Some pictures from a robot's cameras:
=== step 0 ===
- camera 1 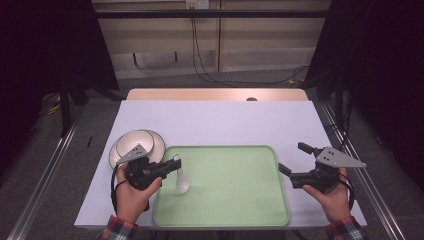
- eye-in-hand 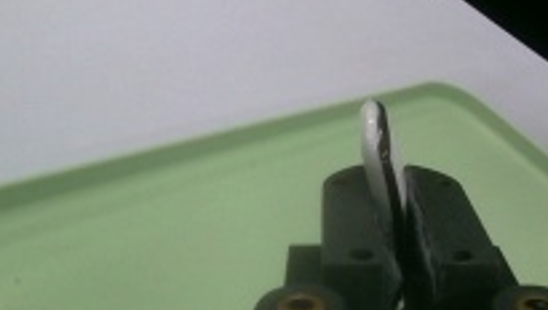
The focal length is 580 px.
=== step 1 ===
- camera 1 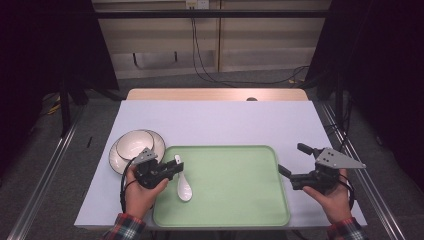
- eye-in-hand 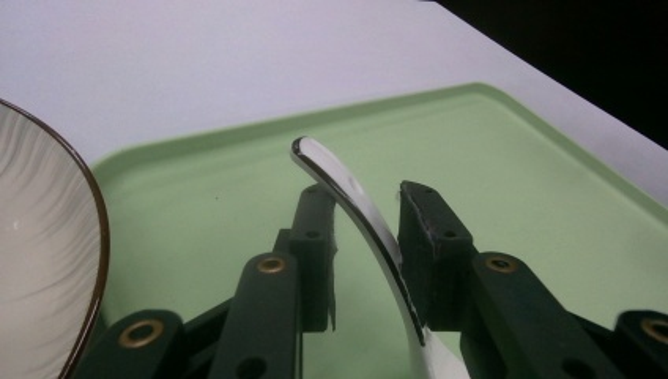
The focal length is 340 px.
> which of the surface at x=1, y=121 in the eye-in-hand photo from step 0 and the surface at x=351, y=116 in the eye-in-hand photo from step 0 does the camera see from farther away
It's the surface at x=351, y=116 in the eye-in-hand photo from step 0.
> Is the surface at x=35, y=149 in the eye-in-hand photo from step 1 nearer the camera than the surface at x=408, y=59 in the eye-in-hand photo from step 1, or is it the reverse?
Pretty sure it's the surface at x=35, y=149 in the eye-in-hand photo from step 1.
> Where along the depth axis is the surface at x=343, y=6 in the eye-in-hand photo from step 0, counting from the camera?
About 18.8 in.
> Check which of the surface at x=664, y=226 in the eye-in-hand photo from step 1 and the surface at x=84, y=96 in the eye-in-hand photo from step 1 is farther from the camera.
The surface at x=664, y=226 in the eye-in-hand photo from step 1 lies farther out.
